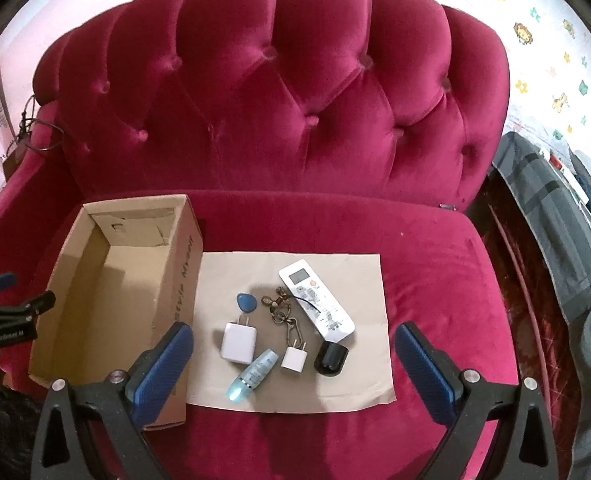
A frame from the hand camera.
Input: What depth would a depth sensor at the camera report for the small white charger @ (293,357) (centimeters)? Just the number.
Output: 29.0
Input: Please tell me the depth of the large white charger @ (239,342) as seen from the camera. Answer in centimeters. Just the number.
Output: 29.8
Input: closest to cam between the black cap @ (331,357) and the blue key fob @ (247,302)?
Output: black cap
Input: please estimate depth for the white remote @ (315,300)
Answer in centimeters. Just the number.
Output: 34.3
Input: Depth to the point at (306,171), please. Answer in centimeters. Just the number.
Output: 49.1
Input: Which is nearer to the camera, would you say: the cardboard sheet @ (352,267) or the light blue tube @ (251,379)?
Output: light blue tube
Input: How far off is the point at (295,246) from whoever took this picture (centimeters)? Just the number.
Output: 42.0
